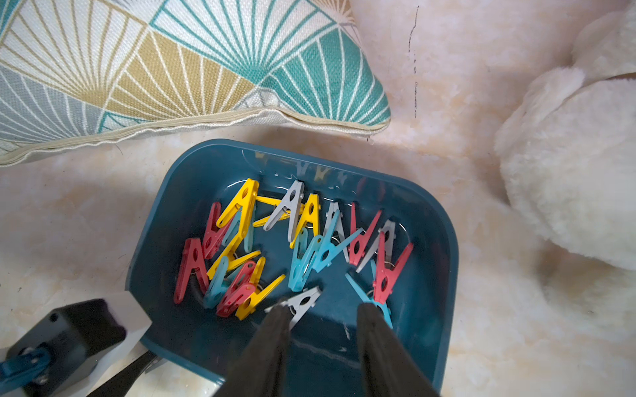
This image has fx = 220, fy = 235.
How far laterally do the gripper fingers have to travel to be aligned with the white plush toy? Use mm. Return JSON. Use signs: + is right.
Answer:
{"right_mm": 151}
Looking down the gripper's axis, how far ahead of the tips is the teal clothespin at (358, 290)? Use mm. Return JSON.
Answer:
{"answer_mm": 89}
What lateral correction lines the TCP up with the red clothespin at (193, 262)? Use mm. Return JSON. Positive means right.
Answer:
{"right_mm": -129}
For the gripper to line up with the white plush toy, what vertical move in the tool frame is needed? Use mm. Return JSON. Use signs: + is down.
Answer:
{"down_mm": -55}
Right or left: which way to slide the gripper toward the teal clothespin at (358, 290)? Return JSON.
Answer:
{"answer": "right"}
